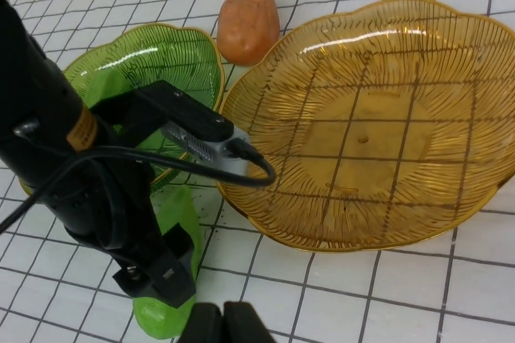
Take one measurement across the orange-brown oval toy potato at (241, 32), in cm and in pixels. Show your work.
Actual size ~ 6.1 cm
Edges: (217, 32), (278, 32)
Size in pixels = 278 - 217 = 61 px
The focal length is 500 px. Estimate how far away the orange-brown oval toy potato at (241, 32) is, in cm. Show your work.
Distance from the camera = focal length * actual size / size in pixels = 500 * 6.1 / 61 = 50.0 cm
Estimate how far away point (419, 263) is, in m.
0.36
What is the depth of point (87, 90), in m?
0.61
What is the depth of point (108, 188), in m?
0.29
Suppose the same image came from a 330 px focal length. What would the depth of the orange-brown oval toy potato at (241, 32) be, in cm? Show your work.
Distance from the camera = focal length * actual size / size in pixels = 330 * 6.1 / 61 = 33.0 cm
